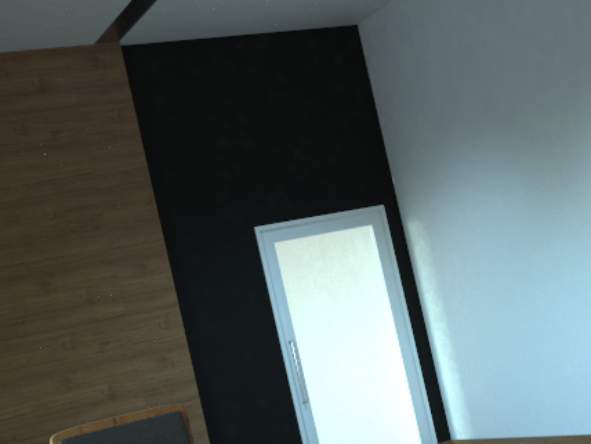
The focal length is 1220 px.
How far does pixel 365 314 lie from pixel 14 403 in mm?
2944

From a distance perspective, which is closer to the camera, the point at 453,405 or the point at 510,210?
the point at 510,210

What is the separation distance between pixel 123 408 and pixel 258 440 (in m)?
1.13

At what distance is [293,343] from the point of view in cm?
979

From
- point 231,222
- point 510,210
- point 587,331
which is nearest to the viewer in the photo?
point 587,331

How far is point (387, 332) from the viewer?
10.2m

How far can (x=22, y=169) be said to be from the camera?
29.7ft

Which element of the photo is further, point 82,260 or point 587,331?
point 82,260

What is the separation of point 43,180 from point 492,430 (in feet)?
13.0

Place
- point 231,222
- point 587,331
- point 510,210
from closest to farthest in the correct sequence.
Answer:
point 587,331, point 510,210, point 231,222

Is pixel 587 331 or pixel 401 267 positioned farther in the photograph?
pixel 401 267

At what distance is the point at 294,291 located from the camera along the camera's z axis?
9898 millimetres

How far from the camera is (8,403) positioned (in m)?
8.73

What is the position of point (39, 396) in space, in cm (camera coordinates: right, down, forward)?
(-181, 124, 882)

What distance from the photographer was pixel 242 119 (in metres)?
9.96

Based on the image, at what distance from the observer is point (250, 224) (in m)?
9.82

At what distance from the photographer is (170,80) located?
9767mm

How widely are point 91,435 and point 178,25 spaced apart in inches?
250

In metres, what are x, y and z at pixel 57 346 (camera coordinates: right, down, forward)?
(-1.71, 0.90, 8.94)

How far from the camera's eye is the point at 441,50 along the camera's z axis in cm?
946

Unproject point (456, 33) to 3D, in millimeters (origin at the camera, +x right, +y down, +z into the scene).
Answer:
(1212, -1408, 9237)

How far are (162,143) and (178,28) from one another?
88cm

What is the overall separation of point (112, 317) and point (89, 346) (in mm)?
277
